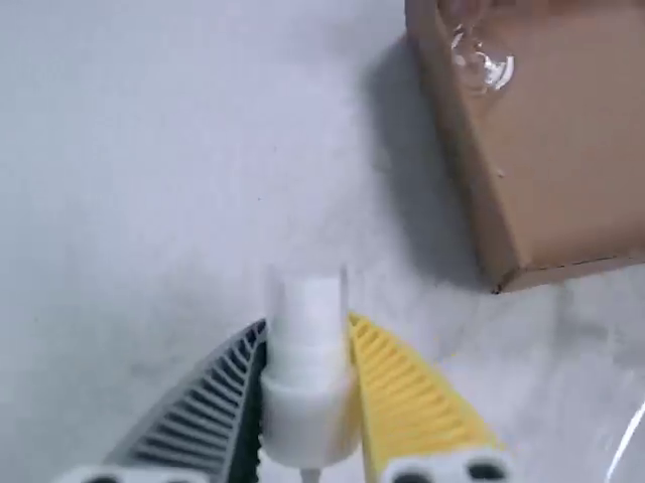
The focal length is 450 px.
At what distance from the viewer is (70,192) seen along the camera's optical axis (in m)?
0.24

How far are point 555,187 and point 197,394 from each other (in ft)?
0.61

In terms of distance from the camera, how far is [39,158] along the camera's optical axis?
254mm

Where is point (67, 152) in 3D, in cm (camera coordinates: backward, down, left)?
(-25.3, -5.0, 14.2)

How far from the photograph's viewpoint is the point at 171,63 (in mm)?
260

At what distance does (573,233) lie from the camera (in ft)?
0.67

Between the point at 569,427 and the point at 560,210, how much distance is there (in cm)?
9.3

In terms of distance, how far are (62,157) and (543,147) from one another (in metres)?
0.25

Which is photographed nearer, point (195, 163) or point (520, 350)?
point (520, 350)

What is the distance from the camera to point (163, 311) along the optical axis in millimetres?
221

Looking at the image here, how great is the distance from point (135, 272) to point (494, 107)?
0.643ft

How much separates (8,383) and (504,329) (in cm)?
23.5

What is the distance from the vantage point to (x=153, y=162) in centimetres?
24.4

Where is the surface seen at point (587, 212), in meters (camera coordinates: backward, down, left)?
(-0.206, -0.014, -0.119)

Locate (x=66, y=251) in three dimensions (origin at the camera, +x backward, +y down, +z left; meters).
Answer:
(-0.236, 0.004, 0.133)

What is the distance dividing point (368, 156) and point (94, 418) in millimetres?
180

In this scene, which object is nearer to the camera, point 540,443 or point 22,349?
point 540,443

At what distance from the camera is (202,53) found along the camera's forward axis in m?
0.26

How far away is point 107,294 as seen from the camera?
22.7cm

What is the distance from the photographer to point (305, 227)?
0.22 m
